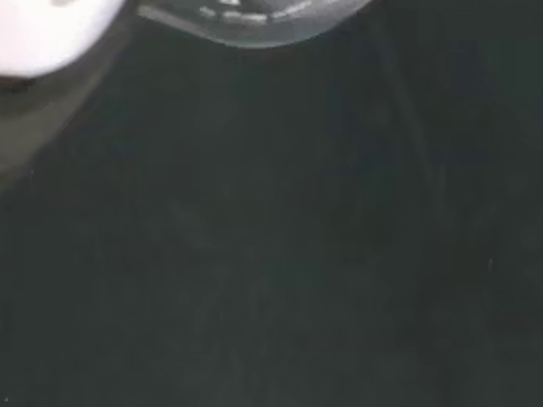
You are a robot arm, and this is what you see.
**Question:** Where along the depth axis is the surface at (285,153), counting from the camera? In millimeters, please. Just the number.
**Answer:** 522

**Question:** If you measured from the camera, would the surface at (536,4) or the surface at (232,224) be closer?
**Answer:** surface at (232,224)

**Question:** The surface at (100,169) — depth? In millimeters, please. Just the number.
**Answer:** 427

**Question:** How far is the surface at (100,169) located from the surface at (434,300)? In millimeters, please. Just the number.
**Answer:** 234

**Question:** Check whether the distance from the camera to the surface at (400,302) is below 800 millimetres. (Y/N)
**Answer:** Y

